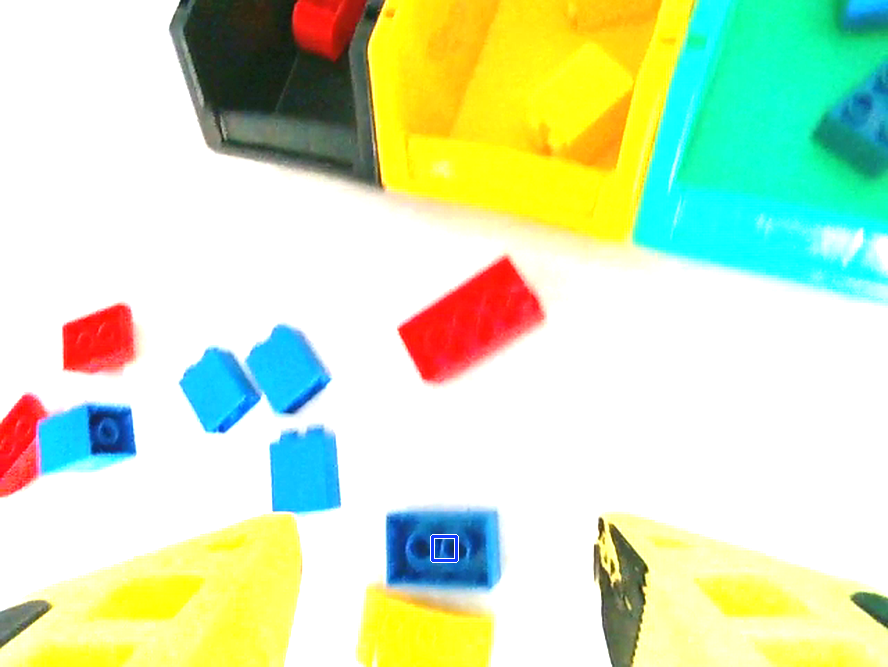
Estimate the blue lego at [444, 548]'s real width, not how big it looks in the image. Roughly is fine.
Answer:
About 32 mm
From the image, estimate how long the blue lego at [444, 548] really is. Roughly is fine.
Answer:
About 51 mm
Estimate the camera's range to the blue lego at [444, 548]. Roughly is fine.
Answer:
About 236 mm
